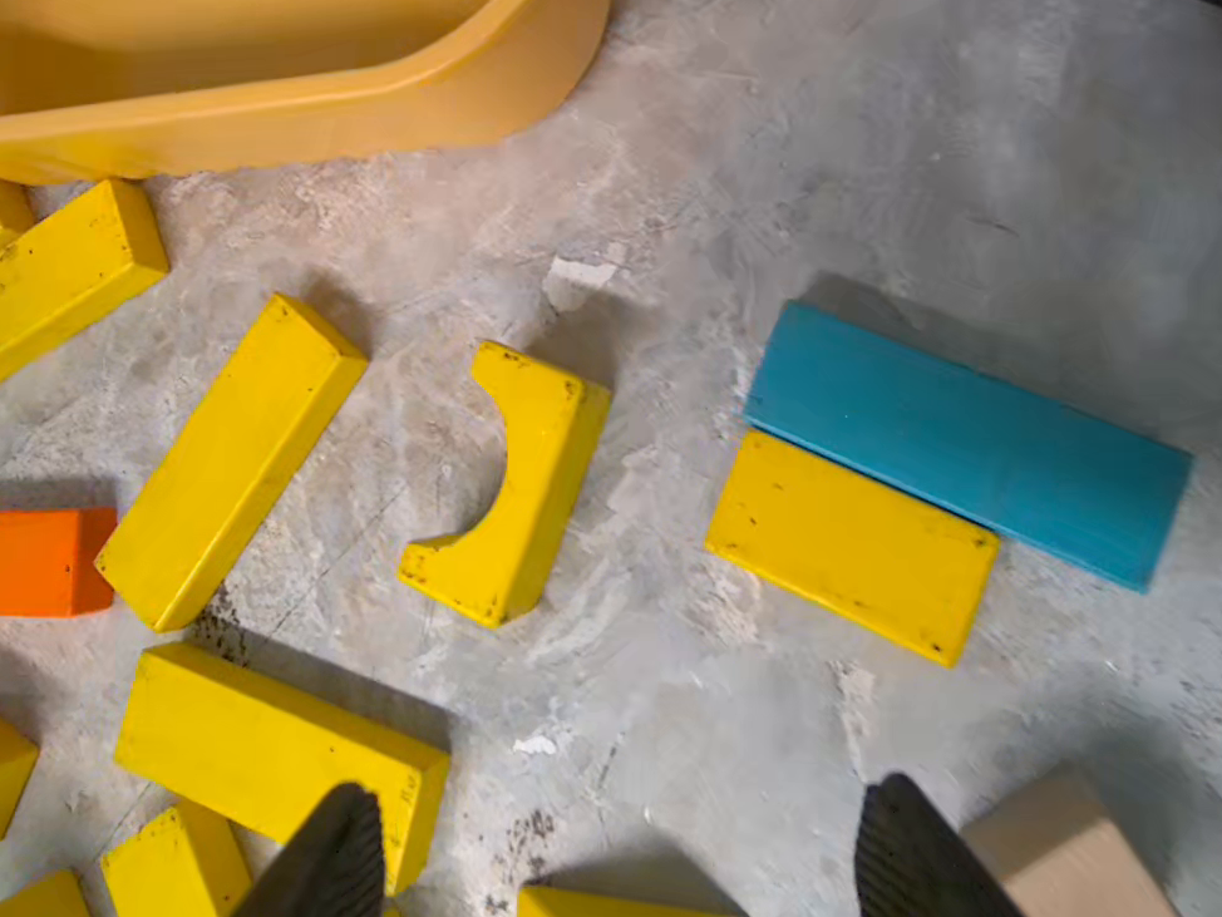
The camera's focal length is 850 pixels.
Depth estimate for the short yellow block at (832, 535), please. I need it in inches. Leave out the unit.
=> 7.6
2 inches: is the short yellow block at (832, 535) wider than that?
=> No.
